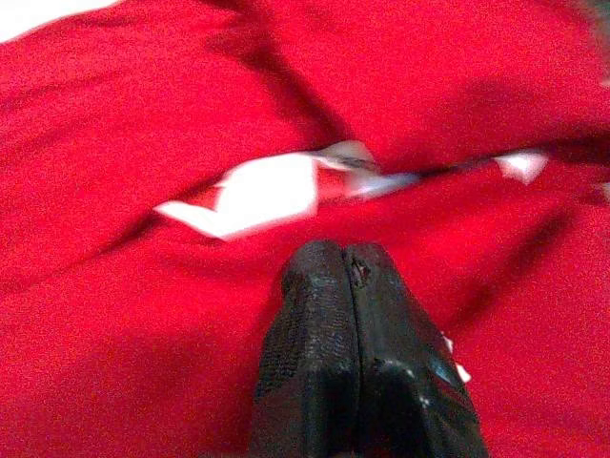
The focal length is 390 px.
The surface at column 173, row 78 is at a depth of 12.6 cm.
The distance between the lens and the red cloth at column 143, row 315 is 9.1 cm.
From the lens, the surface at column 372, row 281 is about 7.2 cm away.
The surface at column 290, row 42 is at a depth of 11.5 cm.
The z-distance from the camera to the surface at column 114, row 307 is 9.2 cm.
